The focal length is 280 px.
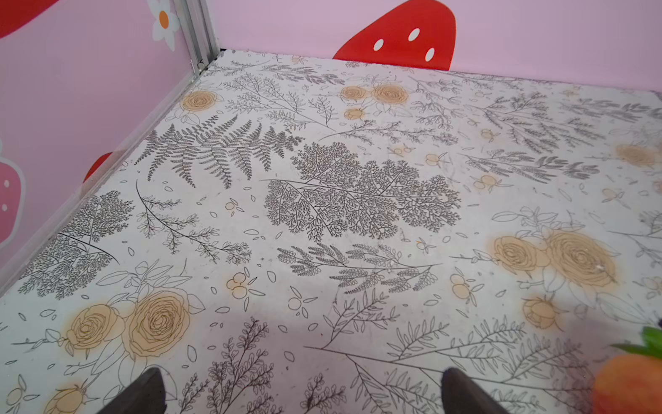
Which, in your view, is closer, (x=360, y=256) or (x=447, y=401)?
(x=447, y=401)

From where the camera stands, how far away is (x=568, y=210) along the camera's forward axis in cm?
22.9

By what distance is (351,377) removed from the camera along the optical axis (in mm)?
154

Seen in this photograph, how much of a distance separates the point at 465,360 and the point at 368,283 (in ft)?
0.215

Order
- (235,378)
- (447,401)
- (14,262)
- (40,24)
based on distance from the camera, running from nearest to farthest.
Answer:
(447,401), (235,378), (14,262), (40,24)

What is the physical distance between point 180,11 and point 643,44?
21.25 inches

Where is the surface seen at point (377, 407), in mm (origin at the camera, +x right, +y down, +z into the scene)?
(24, 97, 146)

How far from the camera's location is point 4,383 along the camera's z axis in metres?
0.142

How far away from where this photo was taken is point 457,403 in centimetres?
8.5

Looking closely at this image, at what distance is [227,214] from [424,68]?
31.6 cm

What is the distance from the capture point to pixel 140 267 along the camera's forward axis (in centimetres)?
19.0

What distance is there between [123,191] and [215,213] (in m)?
0.095

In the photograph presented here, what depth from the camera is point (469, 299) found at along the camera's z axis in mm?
184

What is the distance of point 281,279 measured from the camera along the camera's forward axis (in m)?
0.188

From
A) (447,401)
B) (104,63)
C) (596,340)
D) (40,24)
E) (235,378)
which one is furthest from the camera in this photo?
(104,63)

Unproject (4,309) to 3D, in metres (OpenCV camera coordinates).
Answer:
(-0.219, 0.064, 0.169)

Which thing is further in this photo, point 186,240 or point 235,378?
point 186,240

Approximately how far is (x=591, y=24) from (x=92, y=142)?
1.791 feet

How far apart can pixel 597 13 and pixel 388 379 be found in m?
0.409

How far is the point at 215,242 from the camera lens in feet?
0.671

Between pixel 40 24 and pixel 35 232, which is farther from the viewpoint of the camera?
pixel 40 24

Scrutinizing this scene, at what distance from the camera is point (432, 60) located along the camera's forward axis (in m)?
0.383

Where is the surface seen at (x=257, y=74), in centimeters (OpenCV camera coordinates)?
(-9.5, -15.7, 36.0)
